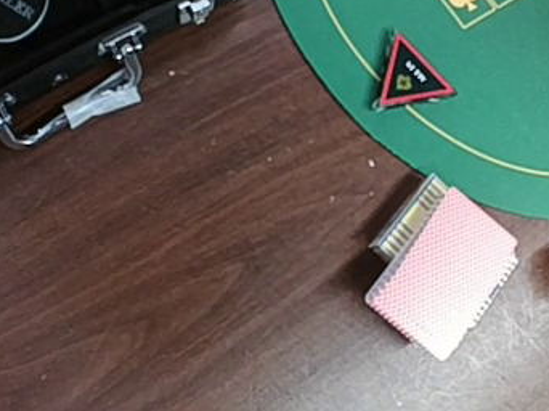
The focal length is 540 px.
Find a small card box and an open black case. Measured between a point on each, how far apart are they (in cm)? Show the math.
Small card box: at (408, 217), depth ≈ 35.6 cm
Open black case: at (111, 56), depth ≈ 32.7 cm
Offset across the image ≈ 22.0 cm
Depth offset = 35.6 − 32.7 = 2.9 cm
Distance = √(offset across the image² + depth offset²) = √(22.0² + 2.9²) = 22.2 cm
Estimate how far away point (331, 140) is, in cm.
37.6
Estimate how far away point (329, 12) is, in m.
0.39
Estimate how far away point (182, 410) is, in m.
0.32
